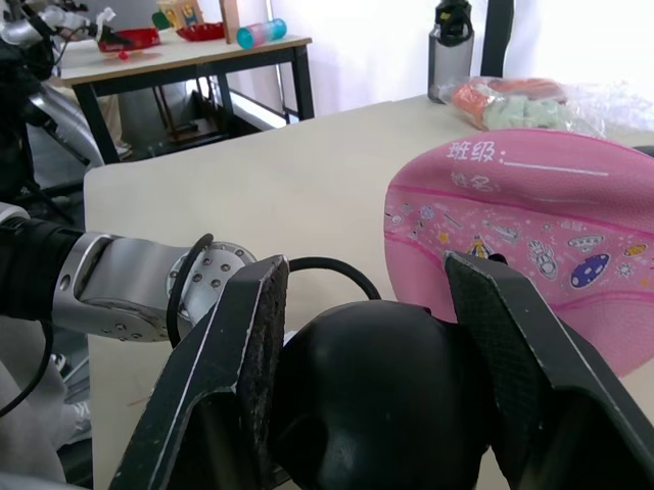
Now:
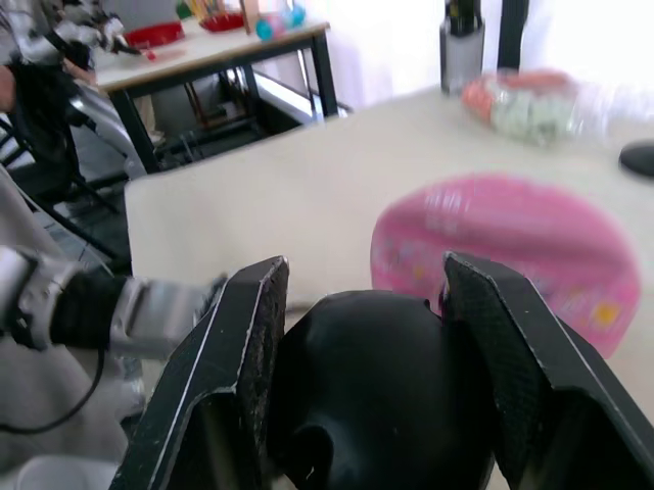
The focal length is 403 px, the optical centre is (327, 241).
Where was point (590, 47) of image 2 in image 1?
[572, 65]
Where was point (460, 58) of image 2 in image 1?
[449, 64]
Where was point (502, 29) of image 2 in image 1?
[485, 43]
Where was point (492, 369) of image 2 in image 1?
on the gripper
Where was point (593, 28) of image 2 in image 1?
[575, 46]
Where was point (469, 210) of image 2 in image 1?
[504, 163]
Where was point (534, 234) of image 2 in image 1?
[585, 186]
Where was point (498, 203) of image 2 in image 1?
[541, 152]
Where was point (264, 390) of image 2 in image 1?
on the gripper
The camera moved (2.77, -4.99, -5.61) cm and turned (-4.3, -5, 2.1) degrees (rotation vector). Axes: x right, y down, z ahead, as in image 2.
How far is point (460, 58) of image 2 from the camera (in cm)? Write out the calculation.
Same point in image 1: (449, 64)
Lens distortion: small
Without the rotation = (449, 64) rotated by (4.3, 5, -2.1) degrees = (486, 15)
Shift in y = 15 - 58 = -43 px
Pixels from centre = 15 - 241 = -226 px
Depth = (focal length × move down - pixels from centre × move ahead) / shift = (403 × (-4.99) - (-226) × (-5.61)) / (-43) = (-2010.97 - 1267.86) / (-43) = -3278.83 / (-43) = 76.3 cm
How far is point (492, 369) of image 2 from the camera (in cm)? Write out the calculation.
Same point in image 1: it moves with the camera, so can't triangulate
Depth by eye ≈ 7.1 cm
